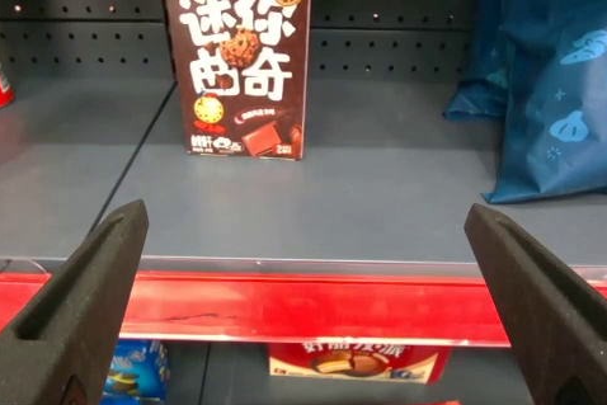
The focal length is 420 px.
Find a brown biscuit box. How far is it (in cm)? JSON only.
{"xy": [238, 37], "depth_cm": 27.8}
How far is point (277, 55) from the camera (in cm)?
28.5
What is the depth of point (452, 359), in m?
0.654
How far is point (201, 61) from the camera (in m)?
0.289
